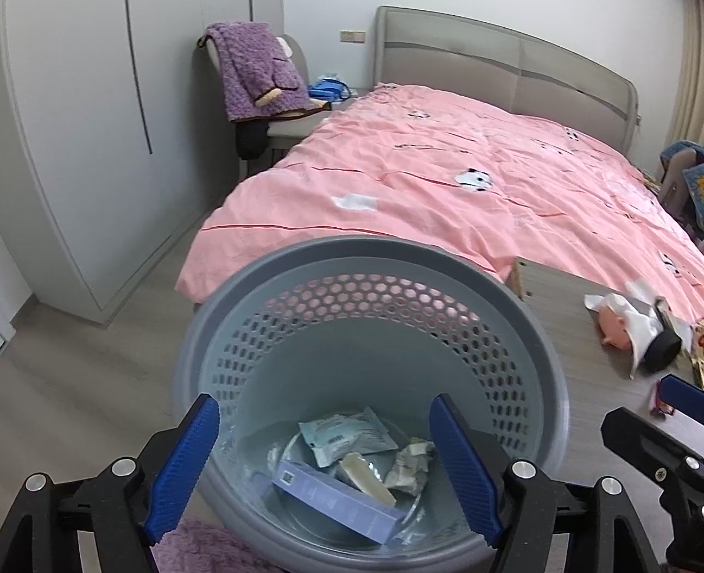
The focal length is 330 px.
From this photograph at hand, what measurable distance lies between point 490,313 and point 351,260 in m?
0.131

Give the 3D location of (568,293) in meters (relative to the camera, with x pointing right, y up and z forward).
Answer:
(0.234, -0.001, 0.306)

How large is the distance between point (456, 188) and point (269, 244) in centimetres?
37.9

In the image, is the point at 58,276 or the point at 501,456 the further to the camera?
the point at 58,276

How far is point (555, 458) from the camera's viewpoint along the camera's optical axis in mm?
149

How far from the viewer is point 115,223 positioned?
985 millimetres

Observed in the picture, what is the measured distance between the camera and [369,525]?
0.270 meters

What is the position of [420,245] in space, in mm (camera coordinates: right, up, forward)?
(61, 36, 291)

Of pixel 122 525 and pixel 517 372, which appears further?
pixel 517 372

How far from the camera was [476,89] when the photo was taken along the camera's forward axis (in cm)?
177.4

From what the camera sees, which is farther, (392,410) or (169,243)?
(169,243)

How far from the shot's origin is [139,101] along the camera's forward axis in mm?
926

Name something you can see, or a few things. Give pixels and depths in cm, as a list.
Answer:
- pink duvet (457, 178): 66.8 cm
- crumpled wrapper (408, 466): 33.6 cm
- purple blanket (257, 70): 108.0 cm
- pale blue box (338, 498): 29.8 cm
- light green packet (349, 433): 37.7 cm
- grey-blue perforated basket (365, 253): 30.0 cm

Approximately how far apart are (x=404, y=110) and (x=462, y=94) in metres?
0.878

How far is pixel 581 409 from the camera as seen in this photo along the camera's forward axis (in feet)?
0.672

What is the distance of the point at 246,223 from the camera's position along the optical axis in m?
0.540

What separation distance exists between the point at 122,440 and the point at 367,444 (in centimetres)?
78.2

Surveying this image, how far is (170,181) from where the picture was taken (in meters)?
1.253
